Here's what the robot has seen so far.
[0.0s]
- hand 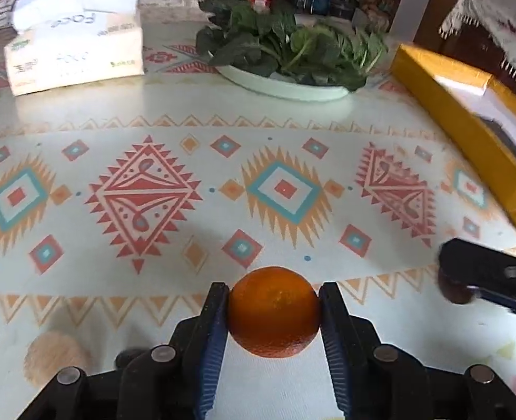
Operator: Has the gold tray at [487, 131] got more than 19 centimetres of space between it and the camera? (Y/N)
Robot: Y
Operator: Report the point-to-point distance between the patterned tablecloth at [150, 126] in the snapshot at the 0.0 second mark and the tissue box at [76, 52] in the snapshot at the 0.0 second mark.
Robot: 11 centimetres
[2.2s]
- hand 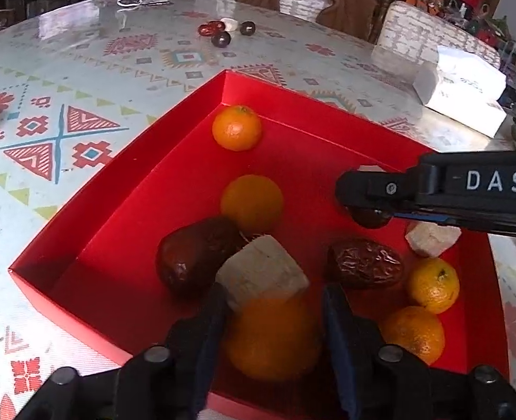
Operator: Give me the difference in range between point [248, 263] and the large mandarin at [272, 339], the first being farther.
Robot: 3 centimetres
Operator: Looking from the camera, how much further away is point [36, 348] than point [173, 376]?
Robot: 4 centimetres
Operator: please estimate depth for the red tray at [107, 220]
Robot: 17 centimetres
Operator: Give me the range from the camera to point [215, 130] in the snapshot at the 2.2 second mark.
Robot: 22 centimetres
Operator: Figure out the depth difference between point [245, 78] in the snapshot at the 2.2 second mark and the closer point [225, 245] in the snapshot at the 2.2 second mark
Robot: 11 centimetres
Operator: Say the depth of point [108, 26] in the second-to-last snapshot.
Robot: 24 centimetres
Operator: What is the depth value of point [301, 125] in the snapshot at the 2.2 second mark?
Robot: 27 centimetres
